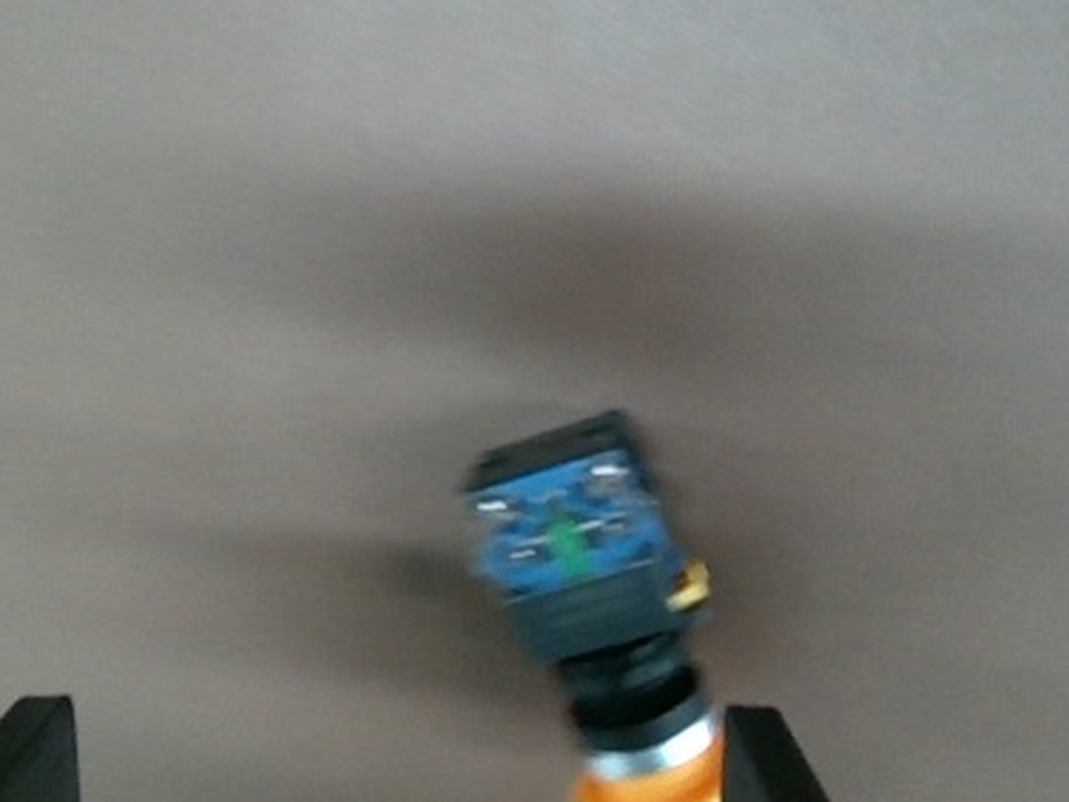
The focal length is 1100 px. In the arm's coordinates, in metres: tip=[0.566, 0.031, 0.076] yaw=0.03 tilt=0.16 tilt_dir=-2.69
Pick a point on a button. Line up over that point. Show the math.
Button: pixel (584, 598)
Spot straight below the gripper: (480, 539)
Error right in the picture ≈ 0.024 m
Error up in the picture ≈ -0.003 m
Picture right, in the arm's axes = (cos(yaw), sin(yaw)) = (cos(0.03), sin(0.03)) = (1.000, 0.030)
Picture up, in the arm's axes = (-sin(yaw), cos(yaw)) = (-0.030, 1.000)
Move = error right * picture right + error up * picture up = 0.024 * (1.000, 0.030) + (-0.003) * (-0.030, 1.000) = (0.024, -0.002) m
Target = tip + move = (0.566, 0.031) + (0.024, -0.002) = (0.590, 0.029) m
Distance to move = sqrt(0.024^2 + (-0.002)^2) = 0.024 m
Lined up to begin with (within 0.02 m)? 0.024 >= 0.02, so no
